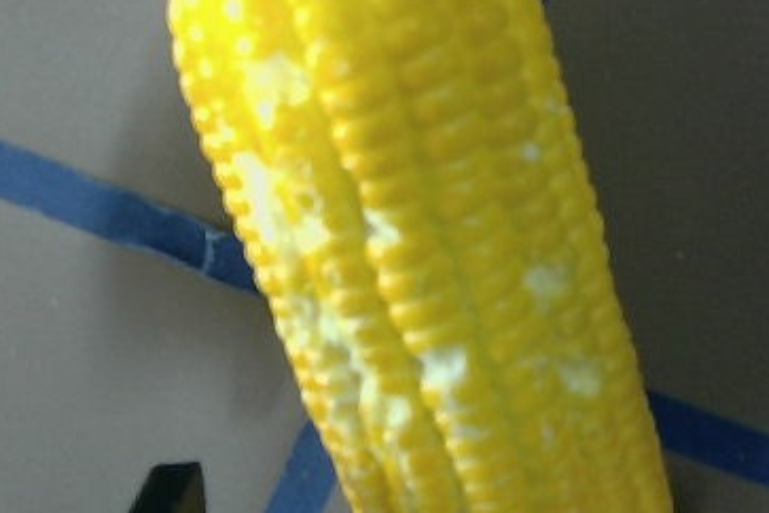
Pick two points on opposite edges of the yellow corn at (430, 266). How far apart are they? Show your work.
True span: about 4.6 cm
Edge pixels: (274, 311), (598, 218)
Apparent span = sqrt((598 - 274)^2 + (311 - 218)^2) = 337 px
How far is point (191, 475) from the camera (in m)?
0.140
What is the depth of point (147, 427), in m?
0.180
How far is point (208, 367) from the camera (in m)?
0.178
